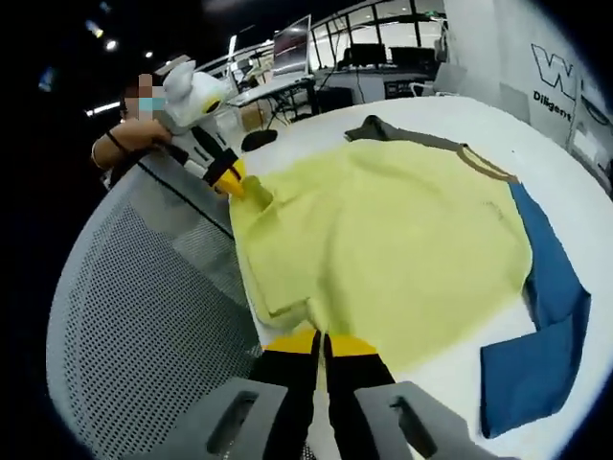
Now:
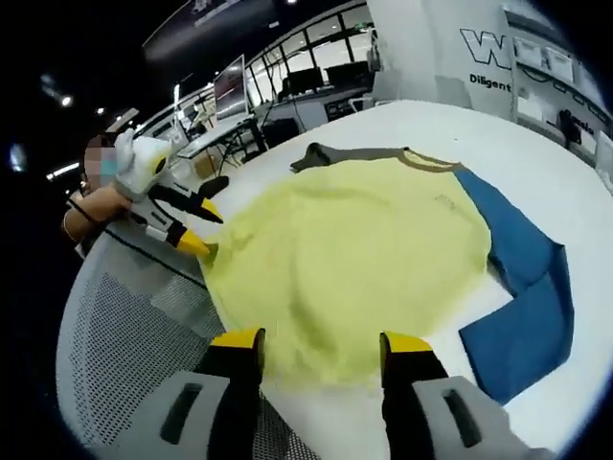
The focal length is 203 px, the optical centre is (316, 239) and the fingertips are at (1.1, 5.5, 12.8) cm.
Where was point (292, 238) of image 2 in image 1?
[336, 208]
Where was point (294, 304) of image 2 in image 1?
[323, 278]
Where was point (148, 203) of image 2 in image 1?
[191, 138]
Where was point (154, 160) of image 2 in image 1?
[210, 99]
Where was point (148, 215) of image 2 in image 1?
[191, 149]
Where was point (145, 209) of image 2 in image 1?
[187, 143]
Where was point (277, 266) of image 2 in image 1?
[314, 235]
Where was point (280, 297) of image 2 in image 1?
[310, 266]
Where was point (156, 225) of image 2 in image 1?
[197, 160]
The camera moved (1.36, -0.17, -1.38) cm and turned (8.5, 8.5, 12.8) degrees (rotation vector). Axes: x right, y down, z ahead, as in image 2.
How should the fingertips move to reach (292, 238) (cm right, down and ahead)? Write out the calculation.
Same point in image 1: (336, 208)
Lens distortion: small
Corrected for the turn = (336, 208) rotated by (-8.5, -8.5, -12.8) degrees = (302, 238)
Parallax in x = 302 − 292 = 10 px
Pixels from centre = 302 − 316 = -14 px
Depth = (focal length × move right − pixels from centre × move ahead) ÷ parallax = (203 × 1.36 − (-14) × (-1.38)) ÷ 10 = (276.08 − 19.32) ÷ 10 = 256.76 ÷ 10 = 25.7 cm
Right of the camera = (x − centre x) × depth ÷ focal length = (292 − 316) × 25.7 ÷ 203 = -3.0 cm
Down from the camera = (y − centre y) × depth ÷ focal length = (238 − 239) × 25.7 ÷ 203 = -0.1 cm
Offset = (right, down, depth) − fingertips = (-3.0, -0.1, 25.7) − (1.1, 5.5, 12.8) = (-4.1, -5.6, 12.9) cm
Is that point where the fingertips would close? no
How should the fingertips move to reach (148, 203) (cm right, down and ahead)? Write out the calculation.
Same point in image 1: (191, 138)
Lens distortion: too large to triangulate
Depth ≈ 19.2 cm
Right of the camera ≈ -21.8 cm
Down from the camera ≈ -4.6 cm
Offset = (right, down, depth) − fingertips = (-21.8, -4.6, 19.2) − (1.1, 5.5, 12.8) = (-22.9, -10.1, 6.4) cm
Is that point where the fingertips would close? no
